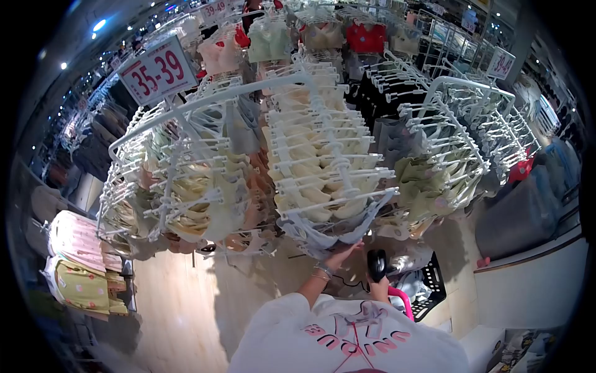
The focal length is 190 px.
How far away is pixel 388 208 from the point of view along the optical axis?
3.439ft

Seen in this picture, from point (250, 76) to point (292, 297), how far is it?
66.22 inches

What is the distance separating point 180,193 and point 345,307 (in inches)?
25.30

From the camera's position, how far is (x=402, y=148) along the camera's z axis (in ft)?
1.836

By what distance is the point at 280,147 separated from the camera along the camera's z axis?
459 millimetres

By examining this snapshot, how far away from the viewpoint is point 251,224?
823 millimetres

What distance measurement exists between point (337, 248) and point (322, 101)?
0.425 m

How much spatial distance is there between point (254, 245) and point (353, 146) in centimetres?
56.2

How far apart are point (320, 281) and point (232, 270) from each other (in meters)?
1.191

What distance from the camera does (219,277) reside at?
1.409 meters

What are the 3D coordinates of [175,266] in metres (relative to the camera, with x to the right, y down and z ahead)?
(-1.225, 0.709, 1.450)

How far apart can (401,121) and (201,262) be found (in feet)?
5.720

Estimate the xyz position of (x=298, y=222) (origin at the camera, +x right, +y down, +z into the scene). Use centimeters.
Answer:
(-0.7, 6.5, 42.4)

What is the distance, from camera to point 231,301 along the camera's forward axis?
51.54 inches

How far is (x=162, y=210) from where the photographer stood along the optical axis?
34.2 cm

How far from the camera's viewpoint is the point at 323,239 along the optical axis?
0.482 meters

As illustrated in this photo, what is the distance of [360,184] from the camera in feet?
1.624

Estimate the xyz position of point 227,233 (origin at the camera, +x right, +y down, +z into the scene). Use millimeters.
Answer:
(-223, 120, 532)
